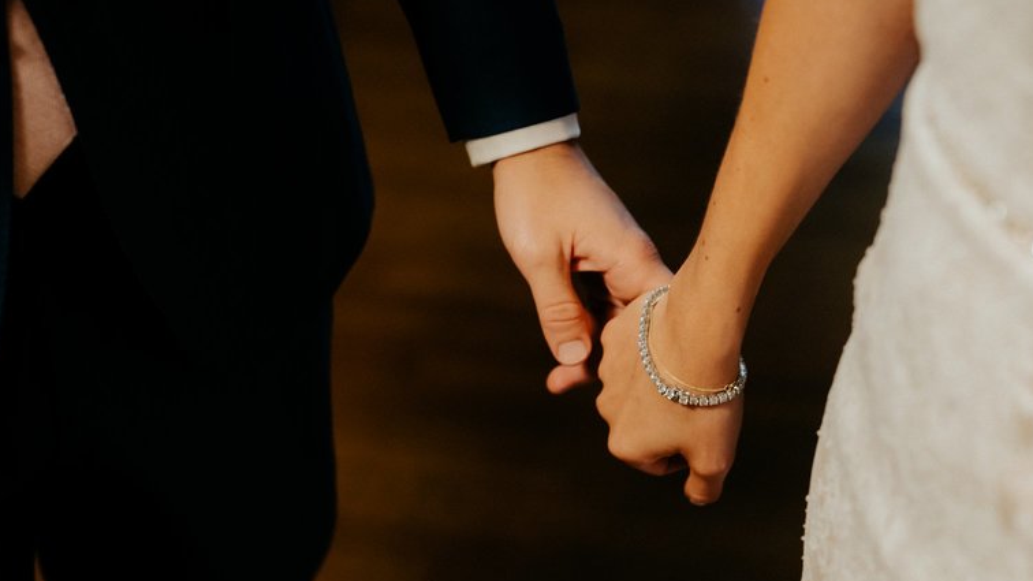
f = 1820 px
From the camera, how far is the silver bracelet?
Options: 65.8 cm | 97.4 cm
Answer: 97.4 cm
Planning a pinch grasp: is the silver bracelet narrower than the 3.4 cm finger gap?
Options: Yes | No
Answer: No
